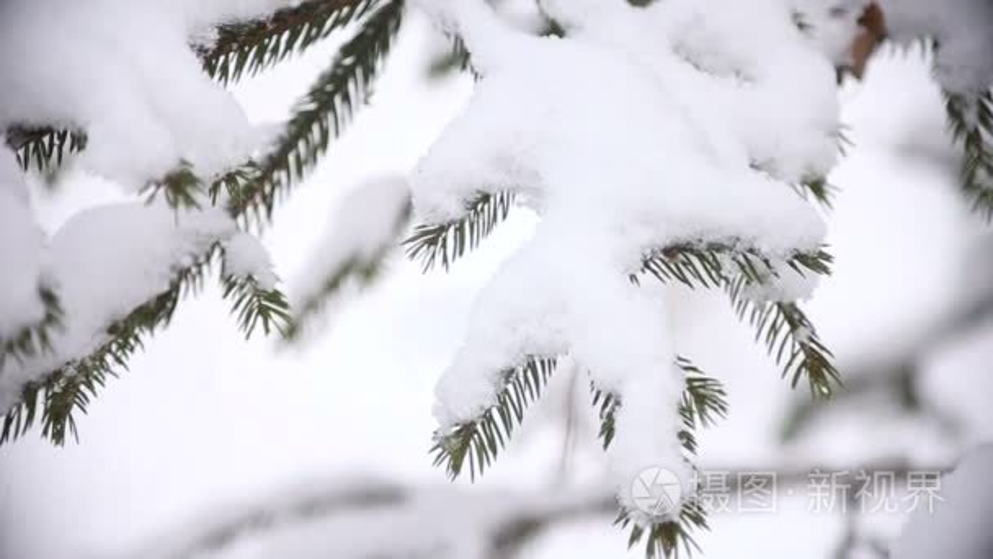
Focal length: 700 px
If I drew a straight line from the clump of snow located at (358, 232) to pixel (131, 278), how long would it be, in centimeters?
18.0 cm
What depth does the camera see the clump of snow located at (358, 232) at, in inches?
15.7 in
